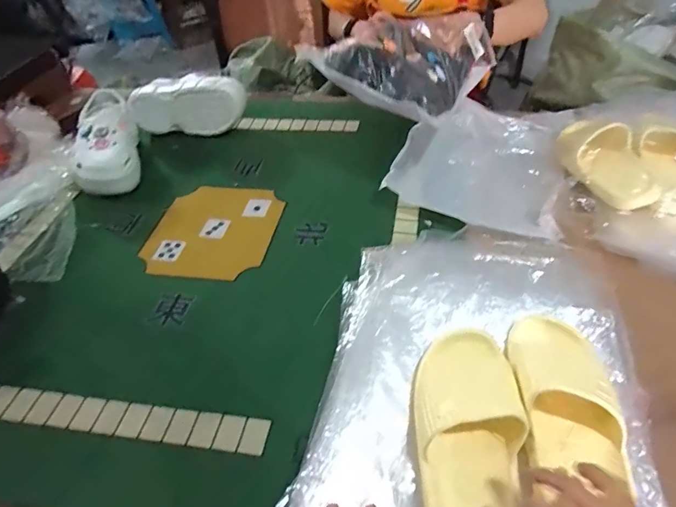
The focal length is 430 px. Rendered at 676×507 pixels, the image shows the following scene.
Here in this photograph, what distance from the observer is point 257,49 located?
1.149 metres

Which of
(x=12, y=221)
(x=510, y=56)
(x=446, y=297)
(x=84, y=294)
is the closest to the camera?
(x=446, y=297)

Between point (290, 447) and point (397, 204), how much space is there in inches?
16.23

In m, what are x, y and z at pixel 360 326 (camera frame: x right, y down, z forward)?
(0.030, 0.091, 0.527)

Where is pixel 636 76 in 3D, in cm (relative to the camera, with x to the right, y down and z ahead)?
(60.5, -35.7, 81.6)

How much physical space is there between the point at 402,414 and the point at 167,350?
1.145 feet

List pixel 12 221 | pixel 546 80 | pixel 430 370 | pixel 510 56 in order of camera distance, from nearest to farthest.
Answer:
pixel 430 370 → pixel 12 221 → pixel 546 80 → pixel 510 56

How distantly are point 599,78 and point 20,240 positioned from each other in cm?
112.8

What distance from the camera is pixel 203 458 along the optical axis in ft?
1.653

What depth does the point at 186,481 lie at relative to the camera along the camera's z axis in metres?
0.495

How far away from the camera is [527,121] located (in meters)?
0.839

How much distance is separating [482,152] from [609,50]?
1.182ft

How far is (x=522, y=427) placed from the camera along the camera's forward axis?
1.314 feet

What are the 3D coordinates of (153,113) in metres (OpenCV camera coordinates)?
(-0.366, -0.281, 0.893)

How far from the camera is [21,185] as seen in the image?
82.5 centimetres

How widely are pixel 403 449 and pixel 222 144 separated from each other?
0.701 m

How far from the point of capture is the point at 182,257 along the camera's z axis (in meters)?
0.726

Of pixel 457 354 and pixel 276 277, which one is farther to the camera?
pixel 276 277

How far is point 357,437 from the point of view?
1.482 feet

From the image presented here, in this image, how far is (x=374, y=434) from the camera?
0.454 meters

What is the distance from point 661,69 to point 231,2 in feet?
3.995

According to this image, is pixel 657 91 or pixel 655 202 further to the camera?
pixel 657 91

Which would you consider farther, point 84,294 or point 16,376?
point 84,294
